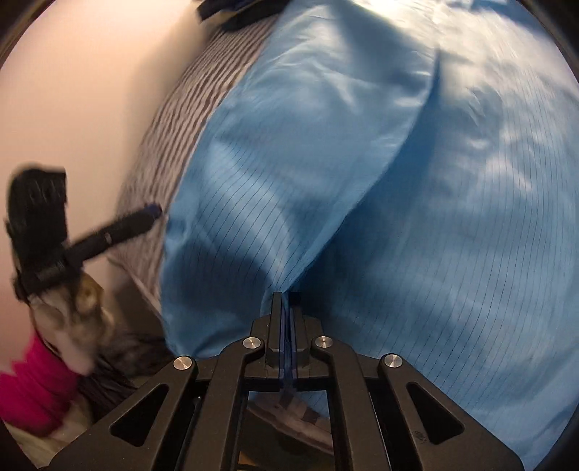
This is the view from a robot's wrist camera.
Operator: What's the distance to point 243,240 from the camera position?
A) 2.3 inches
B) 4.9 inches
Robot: B
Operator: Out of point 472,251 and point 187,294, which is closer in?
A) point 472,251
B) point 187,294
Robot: A
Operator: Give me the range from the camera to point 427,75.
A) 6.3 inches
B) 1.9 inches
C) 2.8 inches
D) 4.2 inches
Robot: D
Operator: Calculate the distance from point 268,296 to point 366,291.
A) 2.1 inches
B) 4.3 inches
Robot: A
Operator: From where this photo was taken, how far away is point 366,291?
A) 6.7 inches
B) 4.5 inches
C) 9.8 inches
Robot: B
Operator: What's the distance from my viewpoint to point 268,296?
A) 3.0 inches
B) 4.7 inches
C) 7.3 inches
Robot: B
